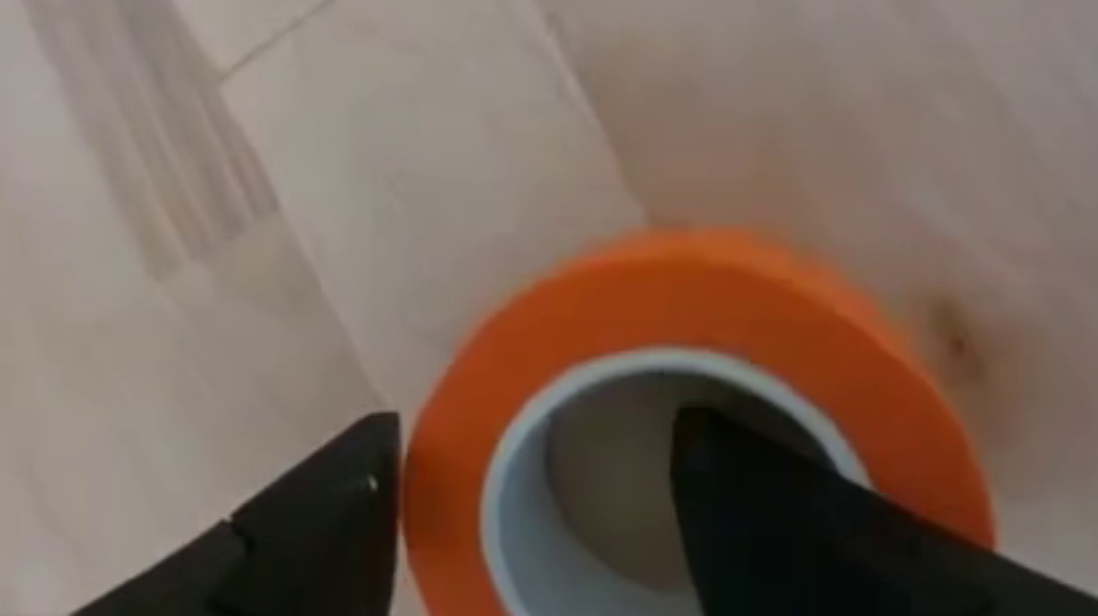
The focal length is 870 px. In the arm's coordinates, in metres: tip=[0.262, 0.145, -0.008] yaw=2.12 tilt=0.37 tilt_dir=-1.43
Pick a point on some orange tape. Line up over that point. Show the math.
Orange tape: at (456, 467)
Where the gripper would land: (535, 441)
Offset right in the image ≈ -0.003 m
Offset up in the image ≈ 0.005 m, ignoring height (the point only appears below the landing spot because of the viewpoint)
Image right, in the arm's axes = (cos(yaw), sin(yaw)) = (cos(2.12), sin(2.12)) = (-0.522, 0.853)
Image up, in the arm's axes = (-sin(yaw), cos(yaw)) = (-0.853, -0.522)
Move = offset right × image right + offset up × image up = -0.003 × (-0.522, 0.853) + 0.005 × (-0.853, -0.522) = (-0.003, -0.005) m
Target = tip + move = (0.262, 0.145) + (-0.003, -0.005) = (0.259, 0.140) m
Distance to move = √((-0.003)² + (-0.005)²) = 0.006 m
Lined up before the move (within 0.02 m)? 0.006 < 0.02, so yes
